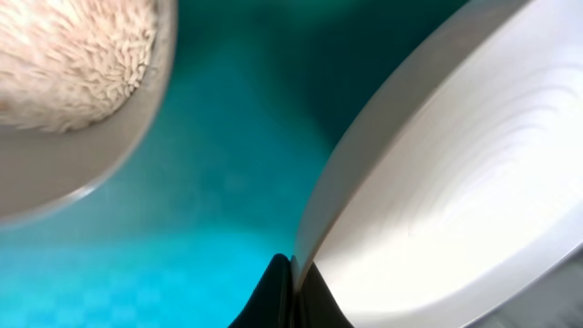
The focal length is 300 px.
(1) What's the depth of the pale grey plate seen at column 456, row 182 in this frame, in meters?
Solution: 0.109 m
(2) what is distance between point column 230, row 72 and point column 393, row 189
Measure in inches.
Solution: 2.9 in
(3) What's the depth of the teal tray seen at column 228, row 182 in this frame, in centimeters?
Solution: 13.6 cm
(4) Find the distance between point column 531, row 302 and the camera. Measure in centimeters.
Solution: 16.1 cm
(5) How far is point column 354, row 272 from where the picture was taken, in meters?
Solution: 0.113 m
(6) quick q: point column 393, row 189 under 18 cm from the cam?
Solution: yes
